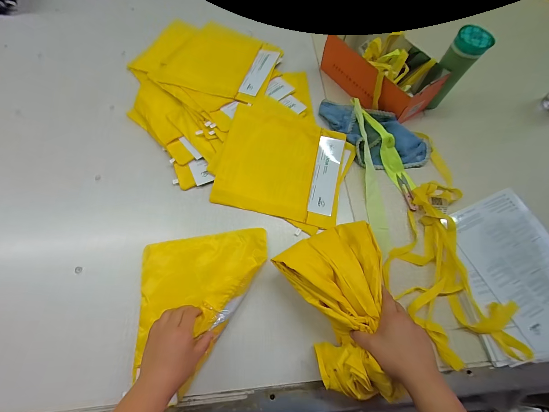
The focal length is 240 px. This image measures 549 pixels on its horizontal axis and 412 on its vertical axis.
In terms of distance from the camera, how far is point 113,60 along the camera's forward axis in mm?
731

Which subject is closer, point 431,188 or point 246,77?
point 431,188

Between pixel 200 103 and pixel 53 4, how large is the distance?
0.827 metres

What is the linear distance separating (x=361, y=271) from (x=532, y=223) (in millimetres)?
465

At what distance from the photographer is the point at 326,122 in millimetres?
666

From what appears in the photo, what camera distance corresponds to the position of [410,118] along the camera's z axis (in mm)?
683

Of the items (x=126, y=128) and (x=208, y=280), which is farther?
(x=126, y=128)

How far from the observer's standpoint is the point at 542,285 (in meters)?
0.503

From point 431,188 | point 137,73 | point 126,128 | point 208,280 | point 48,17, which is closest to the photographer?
point 208,280

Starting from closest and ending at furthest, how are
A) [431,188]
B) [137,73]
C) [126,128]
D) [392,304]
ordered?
1. [392,304]
2. [431,188]
3. [126,128]
4. [137,73]

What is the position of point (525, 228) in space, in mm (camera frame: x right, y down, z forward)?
(572, 51, 542)

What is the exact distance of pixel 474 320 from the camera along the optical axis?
484 millimetres

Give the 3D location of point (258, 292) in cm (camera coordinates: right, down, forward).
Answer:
(-3.4, 17.9, 49.0)

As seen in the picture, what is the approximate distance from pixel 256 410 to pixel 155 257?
34.4 cm

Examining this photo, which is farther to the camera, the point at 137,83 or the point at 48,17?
the point at 48,17

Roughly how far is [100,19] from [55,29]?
0.483ft

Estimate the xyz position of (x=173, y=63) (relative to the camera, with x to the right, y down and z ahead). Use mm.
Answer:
(-305, -432, 721)

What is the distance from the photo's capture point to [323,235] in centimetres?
49.7

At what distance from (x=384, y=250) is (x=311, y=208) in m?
0.186

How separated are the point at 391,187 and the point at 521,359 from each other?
40.5 cm

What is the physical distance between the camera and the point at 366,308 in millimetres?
395

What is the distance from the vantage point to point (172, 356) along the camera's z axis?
0.354 m

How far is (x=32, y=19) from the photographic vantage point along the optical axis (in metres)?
0.840
